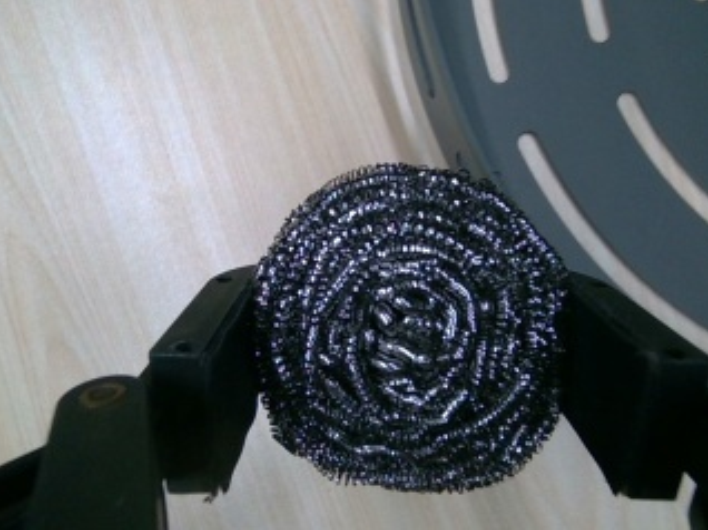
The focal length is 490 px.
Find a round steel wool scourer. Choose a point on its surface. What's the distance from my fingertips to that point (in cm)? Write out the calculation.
Where the fingertips would meet: at (393, 290), depth ≈ 11.2 cm
Round steel wool scourer: at (410, 279), depth ≈ 8.1 cm
Forward = object depth - fingertip depth = 8.1 - 11.2 = -3.1 cm
Right of the fingertips ≈ 0.0 cm
Down from the fingertips ≈ -0.4 cm
Total distance = sqrt(forward^2 + right^2 + down^2) = sqrt((-3.1)^2 + 0.0^2 + (-0.4)^2) = 3.1 cm
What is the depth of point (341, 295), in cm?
8.2
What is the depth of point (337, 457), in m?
0.085
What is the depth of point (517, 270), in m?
0.082
